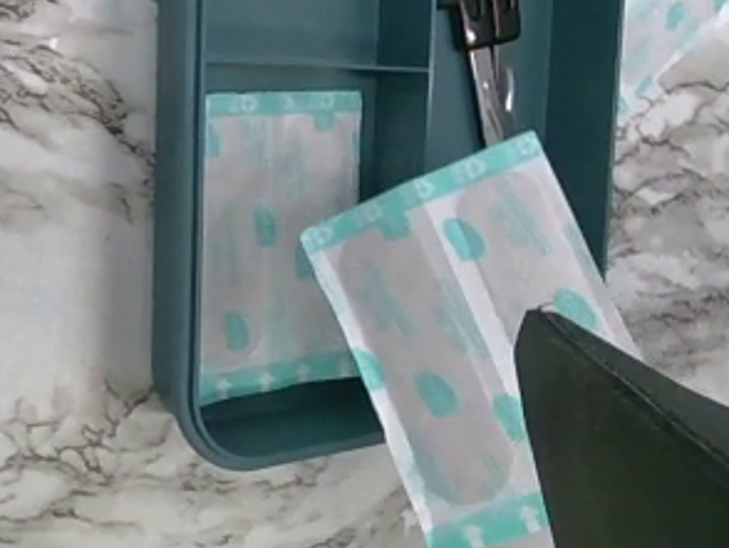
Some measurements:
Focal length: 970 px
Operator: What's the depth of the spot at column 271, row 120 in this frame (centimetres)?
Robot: About 27.5 cm from the camera.
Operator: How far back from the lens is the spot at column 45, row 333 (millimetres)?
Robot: The depth is 250 mm.
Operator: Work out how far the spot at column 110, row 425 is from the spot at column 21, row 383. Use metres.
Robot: Just about 0.029 m.
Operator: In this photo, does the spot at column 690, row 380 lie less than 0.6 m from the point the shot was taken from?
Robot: Yes.
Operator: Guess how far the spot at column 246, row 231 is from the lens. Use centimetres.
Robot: It's roughly 27.6 cm from the lens.
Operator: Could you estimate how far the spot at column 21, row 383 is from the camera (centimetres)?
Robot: About 24.8 cm from the camera.
